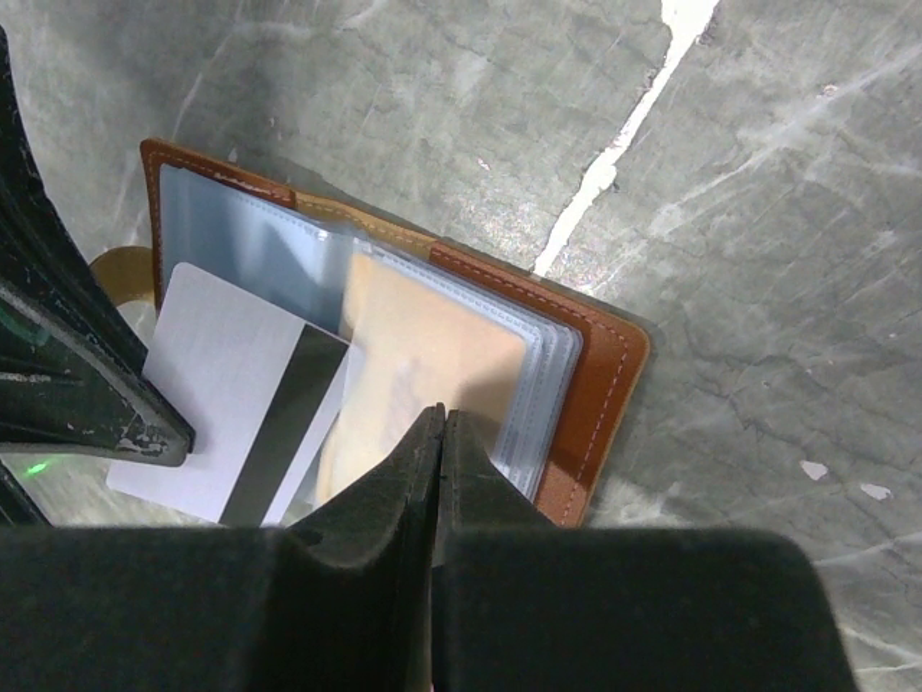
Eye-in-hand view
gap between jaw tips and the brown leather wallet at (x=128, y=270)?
13.9 cm.

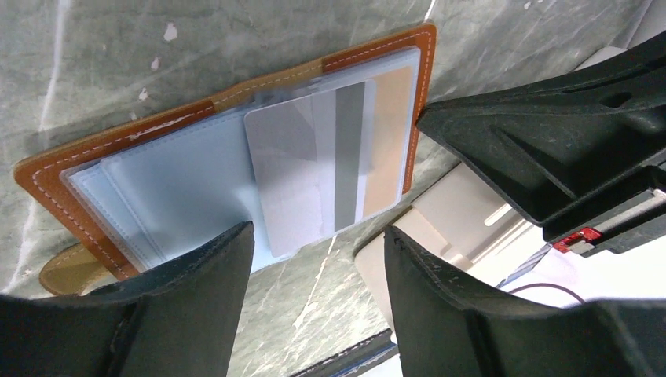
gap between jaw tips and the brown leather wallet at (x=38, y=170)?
9.8 cm.

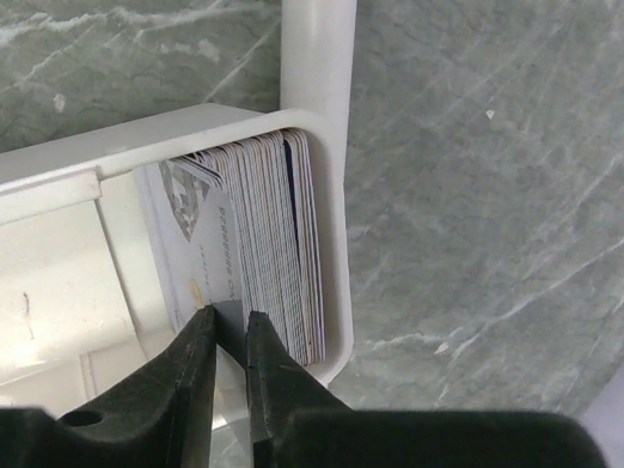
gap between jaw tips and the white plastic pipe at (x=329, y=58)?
10.7 cm.

